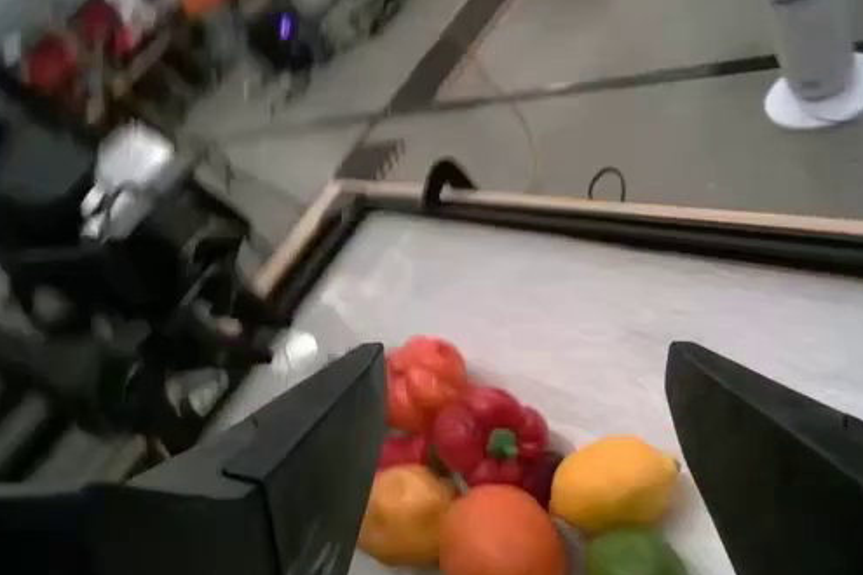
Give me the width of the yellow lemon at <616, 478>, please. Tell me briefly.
Width-wise, the yellow lemon at <616, 478> comes in at 2.5 inches.
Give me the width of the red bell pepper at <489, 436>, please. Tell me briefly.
Width-wise, the red bell pepper at <489, 436> comes in at 2.7 inches.
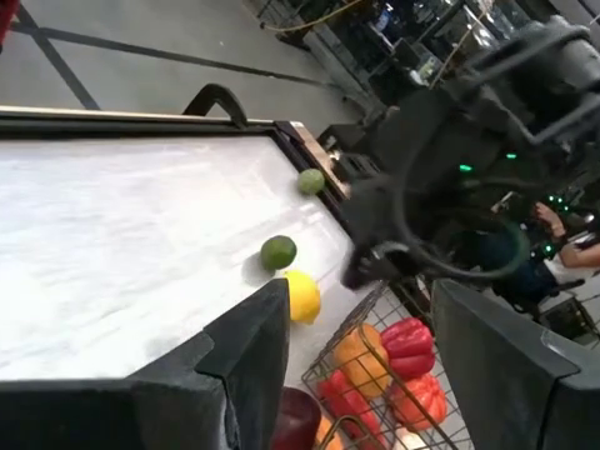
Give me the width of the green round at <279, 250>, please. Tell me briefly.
Width-wise, the green round at <279, 250> comes in at 1.9 inches.
